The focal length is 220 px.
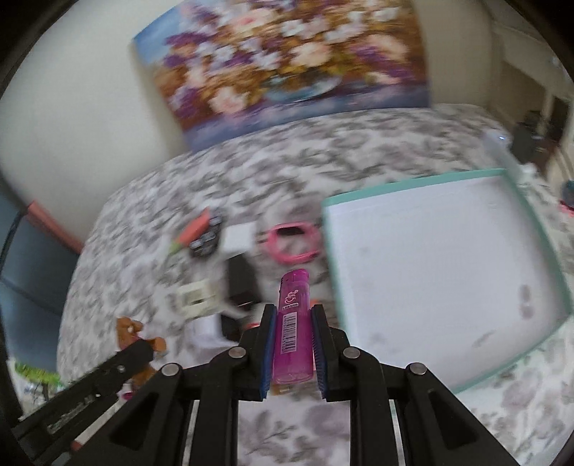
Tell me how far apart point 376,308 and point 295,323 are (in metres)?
0.122

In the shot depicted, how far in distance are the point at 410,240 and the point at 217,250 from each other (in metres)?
0.248

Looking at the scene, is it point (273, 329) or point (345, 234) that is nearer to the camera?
point (273, 329)

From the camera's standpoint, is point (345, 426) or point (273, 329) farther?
point (345, 426)

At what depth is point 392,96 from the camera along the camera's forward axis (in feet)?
1.100

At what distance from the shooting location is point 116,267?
0.373m

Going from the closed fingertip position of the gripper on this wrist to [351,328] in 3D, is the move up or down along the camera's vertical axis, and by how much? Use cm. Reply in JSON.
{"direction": "down", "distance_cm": 3.6}

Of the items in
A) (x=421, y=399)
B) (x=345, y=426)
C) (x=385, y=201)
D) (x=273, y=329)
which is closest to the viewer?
(x=421, y=399)

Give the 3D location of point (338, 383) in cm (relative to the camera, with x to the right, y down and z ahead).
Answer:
(1.6, 4.5, 6.6)

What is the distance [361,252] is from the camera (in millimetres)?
231

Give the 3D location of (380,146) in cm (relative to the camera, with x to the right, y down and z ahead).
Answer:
(14.5, -17.2, 30.6)

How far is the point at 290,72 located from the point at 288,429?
21.74 inches

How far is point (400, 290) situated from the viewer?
0.651 ft

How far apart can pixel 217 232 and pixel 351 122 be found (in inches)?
12.50

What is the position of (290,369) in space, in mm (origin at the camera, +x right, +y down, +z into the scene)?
(0, 53, 90)

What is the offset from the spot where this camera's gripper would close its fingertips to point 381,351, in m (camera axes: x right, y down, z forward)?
(0.083, 0.055, 0.048)

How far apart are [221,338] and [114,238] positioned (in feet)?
1.569

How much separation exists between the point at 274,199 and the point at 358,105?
0.945 ft

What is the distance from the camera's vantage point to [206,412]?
47 mm

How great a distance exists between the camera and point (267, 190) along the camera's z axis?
326mm

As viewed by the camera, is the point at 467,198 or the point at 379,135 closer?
the point at 467,198

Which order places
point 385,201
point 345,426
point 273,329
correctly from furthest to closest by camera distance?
1. point 385,201
2. point 345,426
3. point 273,329

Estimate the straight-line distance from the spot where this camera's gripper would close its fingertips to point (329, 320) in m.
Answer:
0.094

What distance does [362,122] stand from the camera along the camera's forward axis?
1.152ft

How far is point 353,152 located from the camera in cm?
31.6

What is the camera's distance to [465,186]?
8.66 inches

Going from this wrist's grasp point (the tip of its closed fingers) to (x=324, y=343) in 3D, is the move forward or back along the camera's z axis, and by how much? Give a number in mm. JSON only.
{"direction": "back", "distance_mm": 46}
